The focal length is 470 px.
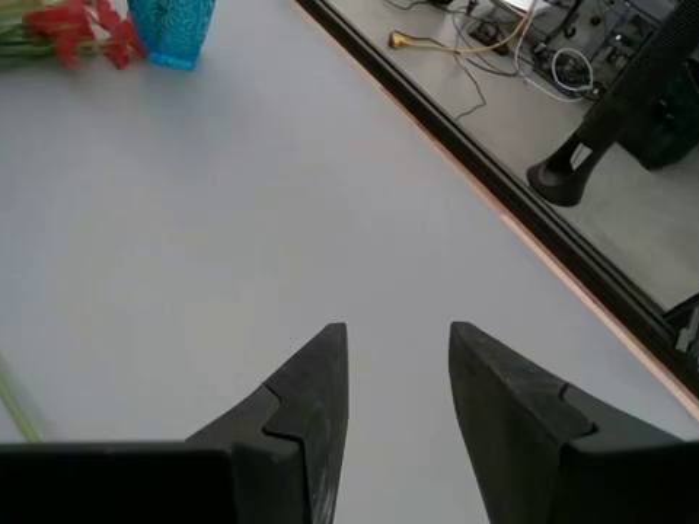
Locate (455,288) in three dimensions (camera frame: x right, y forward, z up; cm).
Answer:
(8.6, 38.4, -2.2)

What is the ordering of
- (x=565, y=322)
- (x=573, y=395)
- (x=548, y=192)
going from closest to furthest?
(x=573, y=395), (x=565, y=322), (x=548, y=192)

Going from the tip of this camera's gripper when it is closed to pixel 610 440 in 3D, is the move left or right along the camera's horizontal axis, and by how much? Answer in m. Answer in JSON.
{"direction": "right", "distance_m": 0.020}

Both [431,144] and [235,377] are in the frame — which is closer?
[235,377]

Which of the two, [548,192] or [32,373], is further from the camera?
[548,192]

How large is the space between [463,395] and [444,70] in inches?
116.29

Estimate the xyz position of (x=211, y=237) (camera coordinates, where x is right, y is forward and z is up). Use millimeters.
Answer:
(-101, 349, 18)

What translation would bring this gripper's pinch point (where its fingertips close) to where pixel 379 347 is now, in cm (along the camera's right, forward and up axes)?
(0.9, 22.2, -4.1)

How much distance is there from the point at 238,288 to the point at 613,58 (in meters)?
3.452

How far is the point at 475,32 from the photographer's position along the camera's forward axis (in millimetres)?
3221

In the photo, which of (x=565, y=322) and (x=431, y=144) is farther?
(x=431, y=144)

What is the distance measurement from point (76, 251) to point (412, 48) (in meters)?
2.870

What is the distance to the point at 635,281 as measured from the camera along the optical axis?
1838 millimetres

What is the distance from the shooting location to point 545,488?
2.49 inches

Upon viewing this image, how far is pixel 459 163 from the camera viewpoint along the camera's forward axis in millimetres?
494

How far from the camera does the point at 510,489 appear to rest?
7.5 cm

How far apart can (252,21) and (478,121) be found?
7.088ft

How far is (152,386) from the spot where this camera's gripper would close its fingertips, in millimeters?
214

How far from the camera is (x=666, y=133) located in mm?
2389

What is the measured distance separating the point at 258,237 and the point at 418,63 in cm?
266.4

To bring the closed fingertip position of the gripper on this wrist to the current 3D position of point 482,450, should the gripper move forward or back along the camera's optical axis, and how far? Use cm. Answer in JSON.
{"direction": "back", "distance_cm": 2.4}

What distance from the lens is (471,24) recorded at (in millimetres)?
3287

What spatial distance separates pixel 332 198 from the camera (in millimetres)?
409

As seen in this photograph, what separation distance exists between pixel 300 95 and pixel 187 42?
11.6 cm

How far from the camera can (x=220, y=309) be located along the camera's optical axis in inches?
12.40

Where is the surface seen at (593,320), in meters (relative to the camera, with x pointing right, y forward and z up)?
(0.212, 0.405, -0.051)

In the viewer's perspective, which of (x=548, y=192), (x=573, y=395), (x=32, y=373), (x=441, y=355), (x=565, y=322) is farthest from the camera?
(x=548, y=192)
